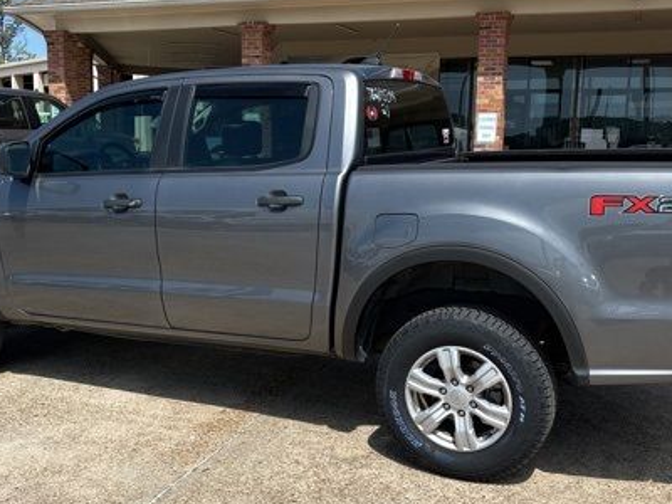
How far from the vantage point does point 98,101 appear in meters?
4.45

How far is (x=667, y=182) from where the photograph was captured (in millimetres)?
3206

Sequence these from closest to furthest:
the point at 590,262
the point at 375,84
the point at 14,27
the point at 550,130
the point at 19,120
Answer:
1. the point at 590,262
2. the point at 375,84
3. the point at 19,120
4. the point at 550,130
5. the point at 14,27

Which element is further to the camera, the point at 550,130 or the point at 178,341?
the point at 550,130

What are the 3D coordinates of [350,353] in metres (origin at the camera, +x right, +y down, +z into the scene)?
(0.07, 0.49, 3.90)

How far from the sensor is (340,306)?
3830 millimetres

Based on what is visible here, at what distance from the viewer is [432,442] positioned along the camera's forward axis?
3.64 metres

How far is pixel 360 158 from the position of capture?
389 cm

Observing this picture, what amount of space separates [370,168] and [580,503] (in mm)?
1728

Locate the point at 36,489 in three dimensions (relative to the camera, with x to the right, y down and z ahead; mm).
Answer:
(-1293, 1025, 3482)

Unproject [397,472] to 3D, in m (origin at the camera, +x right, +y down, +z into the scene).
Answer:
(0.28, 1.00, 3.70)

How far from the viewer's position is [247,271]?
4.00 metres

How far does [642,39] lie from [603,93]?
1.17 metres

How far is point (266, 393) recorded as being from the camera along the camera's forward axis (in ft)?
15.6

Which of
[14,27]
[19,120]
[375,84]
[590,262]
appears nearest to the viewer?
[590,262]

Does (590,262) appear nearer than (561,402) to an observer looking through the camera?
Yes

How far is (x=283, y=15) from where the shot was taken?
1257 cm

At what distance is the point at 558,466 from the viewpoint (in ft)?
12.5

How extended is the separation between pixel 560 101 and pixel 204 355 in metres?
12.0

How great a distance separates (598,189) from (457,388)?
3.40ft

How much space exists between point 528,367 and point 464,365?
310 millimetres

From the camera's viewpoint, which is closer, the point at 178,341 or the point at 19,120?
the point at 178,341

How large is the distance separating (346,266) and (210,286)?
762 mm
